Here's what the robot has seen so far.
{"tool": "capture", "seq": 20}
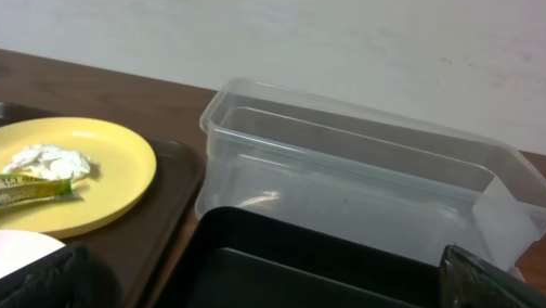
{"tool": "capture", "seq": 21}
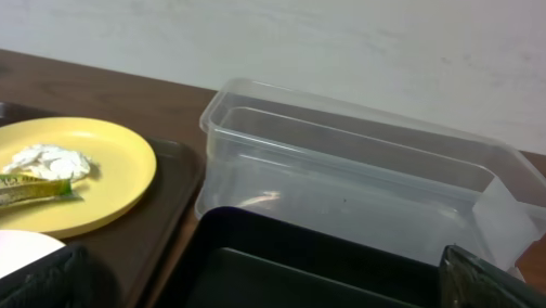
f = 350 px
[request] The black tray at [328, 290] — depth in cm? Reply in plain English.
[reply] The z-distance from the camera to the black tray at [328, 290] is 30.0 centimetres.
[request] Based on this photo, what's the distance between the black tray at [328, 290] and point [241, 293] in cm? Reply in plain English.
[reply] The distance from the black tray at [328, 290] to point [241, 293] is 7.5 centimetres.
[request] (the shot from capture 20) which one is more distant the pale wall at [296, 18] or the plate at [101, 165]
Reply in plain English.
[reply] Of the pair the pale wall at [296, 18] and the plate at [101, 165], the one farther out is the pale wall.
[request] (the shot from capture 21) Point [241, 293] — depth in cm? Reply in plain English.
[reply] The distance between the camera and point [241, 293] comes out to 28.1 centimetres.
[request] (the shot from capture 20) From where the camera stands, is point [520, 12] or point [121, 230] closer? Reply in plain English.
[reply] Out of point [520, 12] and point [121, 230], closest to the camera is point [121, 230].
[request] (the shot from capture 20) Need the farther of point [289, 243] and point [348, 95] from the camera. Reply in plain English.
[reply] Of point [289, 243] and point [348, 95], the camera is farther from point [348, 95].
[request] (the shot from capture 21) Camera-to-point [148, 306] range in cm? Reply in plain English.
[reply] From where the picture was taken, point [148, 306] is about 25.3 centimetres away.
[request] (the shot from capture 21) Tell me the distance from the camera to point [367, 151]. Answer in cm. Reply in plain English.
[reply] The z-distance from the camera to point [367, 151] is 40.8 centimetres.
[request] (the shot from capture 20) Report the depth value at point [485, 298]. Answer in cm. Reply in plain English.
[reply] In camera coordinates, point [485, 298] has a depth of 7.5 centimetres.
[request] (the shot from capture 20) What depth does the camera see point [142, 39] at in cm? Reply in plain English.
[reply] From the lens, point [142, 39] is about 56.6 centimetres away.
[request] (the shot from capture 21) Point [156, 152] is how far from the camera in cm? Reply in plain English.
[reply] The camera is separated from point [156, 152] by 41.3 centimetres.
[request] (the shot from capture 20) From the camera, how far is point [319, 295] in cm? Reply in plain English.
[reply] The distance between the camera and point [319, 295] comes out to 29.4 centimetres.
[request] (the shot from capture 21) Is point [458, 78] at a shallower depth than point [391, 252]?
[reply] No
